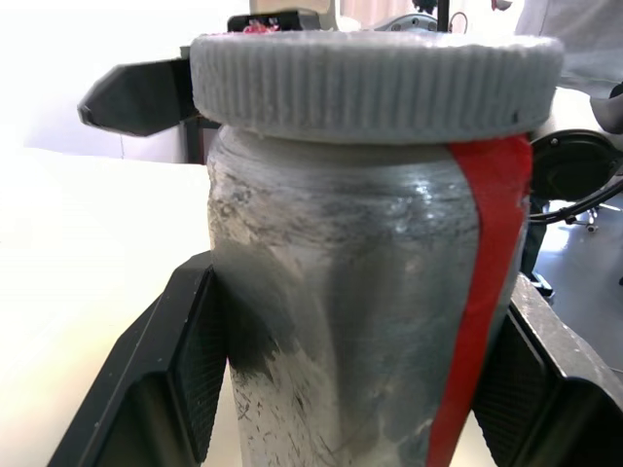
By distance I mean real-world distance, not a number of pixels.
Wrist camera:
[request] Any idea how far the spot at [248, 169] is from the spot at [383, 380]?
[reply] about 4.0 cm
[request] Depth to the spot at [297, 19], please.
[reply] about 16.2 cm
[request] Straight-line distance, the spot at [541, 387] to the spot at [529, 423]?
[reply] about 0.7 cm
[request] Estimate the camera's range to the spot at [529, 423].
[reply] about 6.0 cm
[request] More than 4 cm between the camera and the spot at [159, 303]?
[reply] yes
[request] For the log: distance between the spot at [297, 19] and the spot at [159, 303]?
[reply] about 14.1 cm
